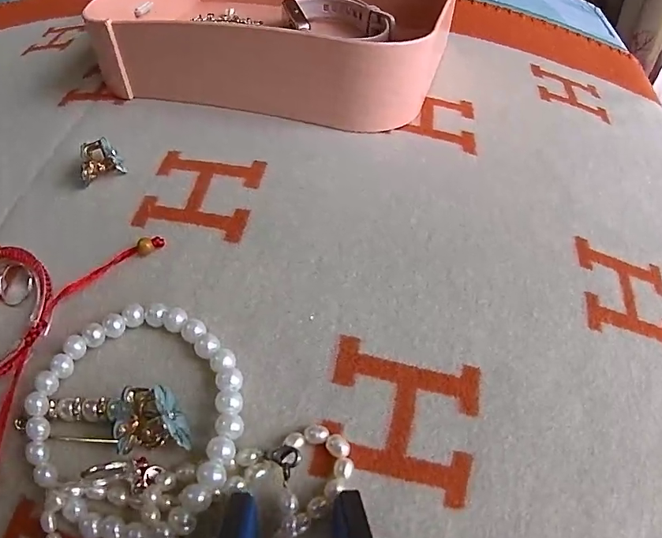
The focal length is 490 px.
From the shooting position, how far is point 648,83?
291mm

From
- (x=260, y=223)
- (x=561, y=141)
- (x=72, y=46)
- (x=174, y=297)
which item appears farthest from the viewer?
(x=72, y=46)

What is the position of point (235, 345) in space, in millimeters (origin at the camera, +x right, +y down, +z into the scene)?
(-30, 24, 147)

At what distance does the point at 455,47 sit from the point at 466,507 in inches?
10.22

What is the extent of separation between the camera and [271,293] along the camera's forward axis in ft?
0.521

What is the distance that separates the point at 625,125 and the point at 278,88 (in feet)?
0.662

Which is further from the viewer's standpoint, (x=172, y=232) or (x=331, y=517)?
(x=172, y=232)

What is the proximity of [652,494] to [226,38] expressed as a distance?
0.236 meters

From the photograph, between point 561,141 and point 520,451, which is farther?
point 561,141

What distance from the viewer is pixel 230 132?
0.209 metres

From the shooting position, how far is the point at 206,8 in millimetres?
297

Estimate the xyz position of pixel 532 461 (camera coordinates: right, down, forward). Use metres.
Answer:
(0.062, 0.055, 0.129)

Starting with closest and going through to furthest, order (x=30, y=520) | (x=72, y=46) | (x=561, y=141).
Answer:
1. (x=30, y=520)
2. (x=561, y=141)
3. (x=72, y=46)

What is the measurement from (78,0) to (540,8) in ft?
1.286

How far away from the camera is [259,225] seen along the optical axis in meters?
0.176

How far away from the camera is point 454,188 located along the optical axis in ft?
0.634

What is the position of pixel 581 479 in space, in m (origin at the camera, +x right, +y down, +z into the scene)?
(0.080, 0.060, 0.125)

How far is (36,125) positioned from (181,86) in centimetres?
8.7

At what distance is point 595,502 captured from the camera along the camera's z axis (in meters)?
0.121

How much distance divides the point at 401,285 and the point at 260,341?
0.051 metres

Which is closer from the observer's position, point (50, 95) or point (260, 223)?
point (260, 223)

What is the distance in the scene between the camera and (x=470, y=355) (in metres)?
0.149

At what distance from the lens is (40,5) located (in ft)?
1.150
